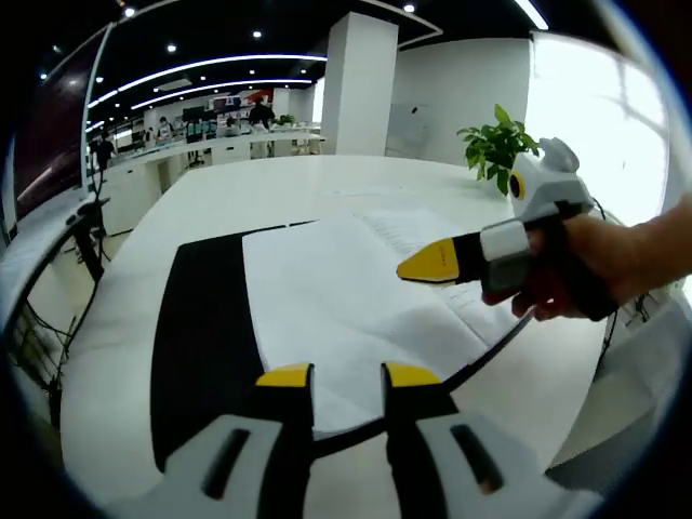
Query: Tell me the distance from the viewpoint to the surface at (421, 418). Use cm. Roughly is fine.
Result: 6
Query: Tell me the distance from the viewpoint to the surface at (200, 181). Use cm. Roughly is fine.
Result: 60
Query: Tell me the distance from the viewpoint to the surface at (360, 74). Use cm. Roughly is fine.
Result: 212
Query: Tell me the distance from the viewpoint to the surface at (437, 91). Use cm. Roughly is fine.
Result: 237
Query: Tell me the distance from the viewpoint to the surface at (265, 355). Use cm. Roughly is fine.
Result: 17
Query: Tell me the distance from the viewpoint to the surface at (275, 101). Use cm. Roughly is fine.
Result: 524
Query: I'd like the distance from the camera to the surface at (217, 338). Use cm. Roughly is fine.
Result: 17
